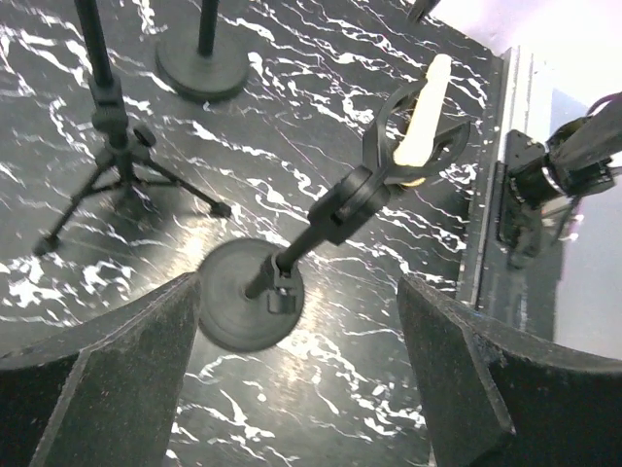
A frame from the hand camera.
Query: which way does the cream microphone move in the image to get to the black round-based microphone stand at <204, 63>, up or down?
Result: Up
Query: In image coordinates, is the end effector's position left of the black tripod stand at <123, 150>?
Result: Nope
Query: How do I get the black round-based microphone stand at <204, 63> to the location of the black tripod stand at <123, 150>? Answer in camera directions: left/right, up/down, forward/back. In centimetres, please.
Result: 3cm left, then 13cm down, then 13cm back
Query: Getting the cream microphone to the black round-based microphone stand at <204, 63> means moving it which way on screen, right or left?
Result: Left
